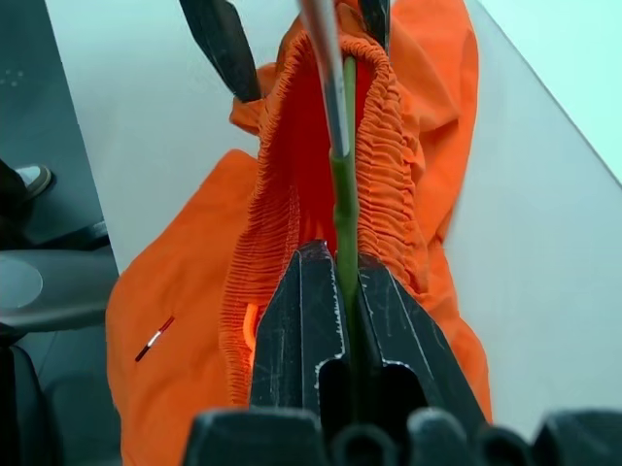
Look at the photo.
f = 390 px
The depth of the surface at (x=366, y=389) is 62mm.
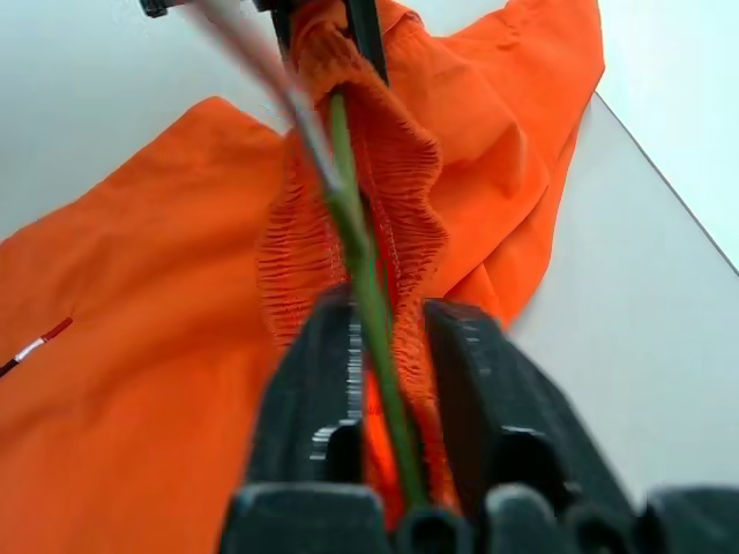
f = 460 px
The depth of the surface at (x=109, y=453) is 176mm.
